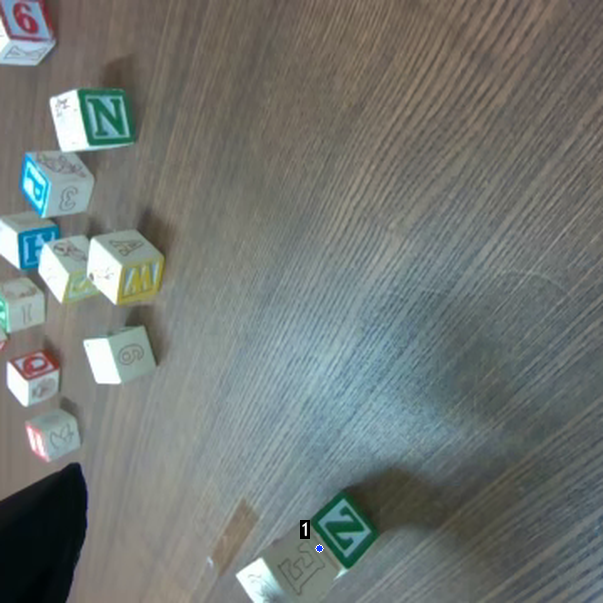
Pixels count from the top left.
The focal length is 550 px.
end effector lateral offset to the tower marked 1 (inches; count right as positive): -0.6
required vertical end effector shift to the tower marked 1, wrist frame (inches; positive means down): 5.7
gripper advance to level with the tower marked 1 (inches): 4.5
